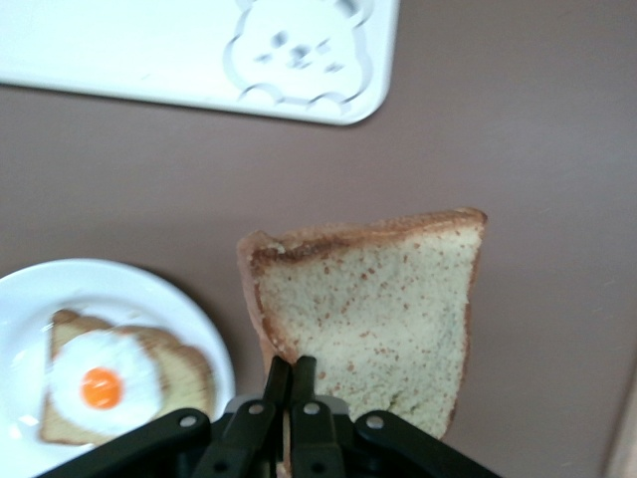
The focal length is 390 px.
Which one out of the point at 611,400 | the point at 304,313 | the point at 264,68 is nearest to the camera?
the point at 304,313

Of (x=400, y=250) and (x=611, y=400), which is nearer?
(x=400, y=250)

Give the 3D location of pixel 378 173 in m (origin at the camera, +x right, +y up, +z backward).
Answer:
(0.050, 0.058, -0.336)

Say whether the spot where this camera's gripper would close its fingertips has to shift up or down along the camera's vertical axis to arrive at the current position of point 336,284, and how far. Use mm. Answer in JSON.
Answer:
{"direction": "up", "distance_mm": 42}

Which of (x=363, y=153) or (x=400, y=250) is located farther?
(x=363, y=153)

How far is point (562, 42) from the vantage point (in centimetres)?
33.5

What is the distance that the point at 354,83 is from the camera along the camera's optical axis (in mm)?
316

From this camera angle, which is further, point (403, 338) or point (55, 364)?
point (55, 364)

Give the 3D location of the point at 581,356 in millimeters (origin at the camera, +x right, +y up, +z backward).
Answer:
(267, -118, -390)

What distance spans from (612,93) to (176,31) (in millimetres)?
382

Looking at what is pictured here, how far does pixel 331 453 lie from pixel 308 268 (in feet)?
0.25

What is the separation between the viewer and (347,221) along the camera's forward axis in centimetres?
34.0

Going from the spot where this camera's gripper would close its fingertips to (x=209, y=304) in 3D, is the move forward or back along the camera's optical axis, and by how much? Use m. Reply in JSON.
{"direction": "forward", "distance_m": 0.175}

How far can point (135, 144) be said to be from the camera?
31.0 cm

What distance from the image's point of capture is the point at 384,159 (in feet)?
1.10

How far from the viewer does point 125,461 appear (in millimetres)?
93

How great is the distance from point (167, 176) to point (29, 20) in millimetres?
148

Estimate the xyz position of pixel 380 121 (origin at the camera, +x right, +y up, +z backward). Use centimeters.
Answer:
(5.1, 10.1, -32.9)

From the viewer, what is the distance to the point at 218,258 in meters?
0.33

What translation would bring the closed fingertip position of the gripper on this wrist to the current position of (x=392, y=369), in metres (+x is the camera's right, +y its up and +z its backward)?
(0.043, 0.001, -0.011)

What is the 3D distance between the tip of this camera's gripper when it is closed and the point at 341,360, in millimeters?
22

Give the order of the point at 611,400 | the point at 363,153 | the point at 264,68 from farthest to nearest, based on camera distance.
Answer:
the point at 611,400 > the point at 363,153 > the point at 264,68

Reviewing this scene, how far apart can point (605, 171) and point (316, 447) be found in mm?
396

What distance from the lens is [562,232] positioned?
0.36 meters

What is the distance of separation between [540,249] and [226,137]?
30.6cm

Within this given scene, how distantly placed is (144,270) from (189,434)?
9.92 inches

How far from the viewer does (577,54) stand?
338 millimetres
